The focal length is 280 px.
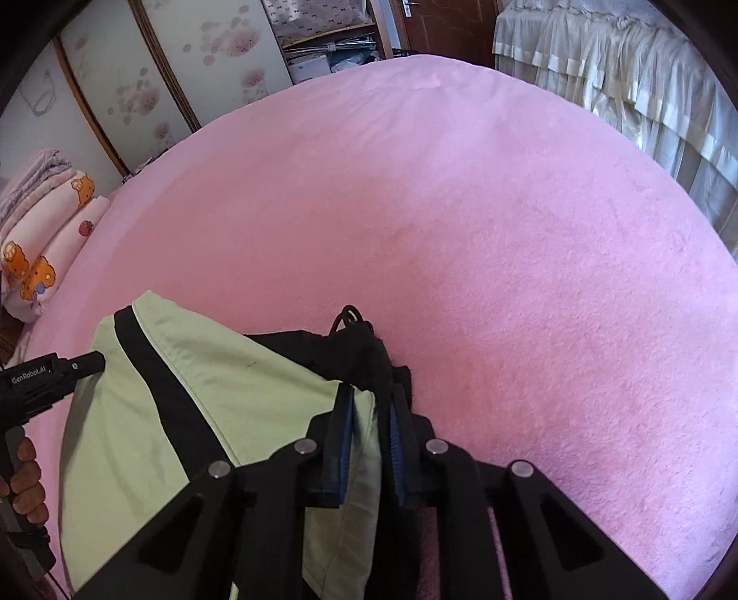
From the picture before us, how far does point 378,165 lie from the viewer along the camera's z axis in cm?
22.5

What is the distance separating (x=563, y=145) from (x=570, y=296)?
190mm

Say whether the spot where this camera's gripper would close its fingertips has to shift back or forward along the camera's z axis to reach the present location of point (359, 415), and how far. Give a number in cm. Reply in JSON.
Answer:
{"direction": "back", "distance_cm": 2.8}

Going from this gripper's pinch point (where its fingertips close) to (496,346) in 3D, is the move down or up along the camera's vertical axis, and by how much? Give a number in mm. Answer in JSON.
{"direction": "up", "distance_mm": 23}

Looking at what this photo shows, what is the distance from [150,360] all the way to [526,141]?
0.365m

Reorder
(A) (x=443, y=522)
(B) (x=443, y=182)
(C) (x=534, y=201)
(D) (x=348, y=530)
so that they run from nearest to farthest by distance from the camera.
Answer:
(A) (x=443, y=522)
(D) (x=348, y=530)
(C) (x=534, y=201)
(B) (x=443, y=182)

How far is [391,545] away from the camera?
8.0 centimetres

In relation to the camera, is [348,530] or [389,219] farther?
[389,219]

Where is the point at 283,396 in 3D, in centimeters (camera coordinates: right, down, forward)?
(-4.1, 3.7, 12.3)

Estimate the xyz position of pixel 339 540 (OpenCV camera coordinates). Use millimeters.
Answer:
(-12, 81, 79)

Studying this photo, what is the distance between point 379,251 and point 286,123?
0.432 m

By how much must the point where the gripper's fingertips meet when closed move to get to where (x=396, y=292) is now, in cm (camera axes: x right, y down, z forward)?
(1.2, -5.0, 1.8)

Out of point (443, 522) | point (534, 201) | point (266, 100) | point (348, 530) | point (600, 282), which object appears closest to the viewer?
point (443, 522)

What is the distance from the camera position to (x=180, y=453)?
0.121 meters

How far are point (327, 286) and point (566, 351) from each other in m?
0.131

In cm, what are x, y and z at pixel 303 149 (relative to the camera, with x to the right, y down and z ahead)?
(-8.3, -20.5, 29.6)

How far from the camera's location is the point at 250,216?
0.233m

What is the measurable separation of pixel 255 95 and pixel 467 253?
1.822 meters

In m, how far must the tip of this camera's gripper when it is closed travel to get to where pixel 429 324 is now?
0.043

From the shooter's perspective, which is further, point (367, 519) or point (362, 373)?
point (362, 373)

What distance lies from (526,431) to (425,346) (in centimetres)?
6.0

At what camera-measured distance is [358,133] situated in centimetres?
28.5

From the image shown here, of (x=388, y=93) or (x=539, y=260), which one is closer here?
(x=539, y=260)

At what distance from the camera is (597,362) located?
0.100 metres

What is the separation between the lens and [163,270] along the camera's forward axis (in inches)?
9.22

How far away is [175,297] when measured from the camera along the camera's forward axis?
0.653 feet

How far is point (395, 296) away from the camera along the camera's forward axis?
146 millimetres
